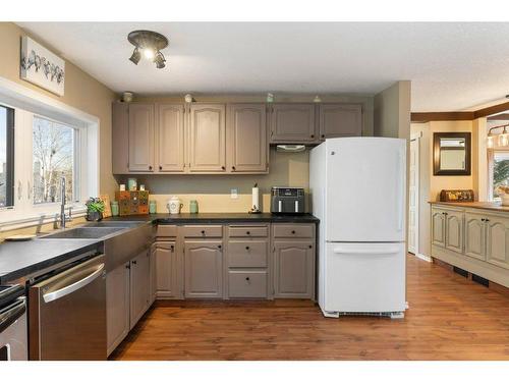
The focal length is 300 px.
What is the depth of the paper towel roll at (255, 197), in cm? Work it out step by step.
Opposite edges: (255, 186), (256, 211)
Real span: about 29.0 cm
Span in the image = sqrt((256 - 255)^2 + (211 - 186)^2) = 25 px
Distance = focal length * real span / span in the image = 300 * 29.0 / 25 = 348.0 cm
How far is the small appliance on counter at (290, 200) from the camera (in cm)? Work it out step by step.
Opposite edges: (270, 201), (305, 201)
Real span: about 38.5 cm
Span in the image = 305 - 270 = 35 px
Distance = focal length * real span / span in the image = 300 * 38.5 / 35 = 330.0 cm
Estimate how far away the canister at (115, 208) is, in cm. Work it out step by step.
Opposite edges: (114, 200), (115, 216)
Real span: about 17.0 cm
Span in the image = sqrt((115 - 114)^2 + (216 - 200)^2) = 16 px
Distance = focal length * real span / span in the image = 300 * 17.0 / 16 = 318.8 cm
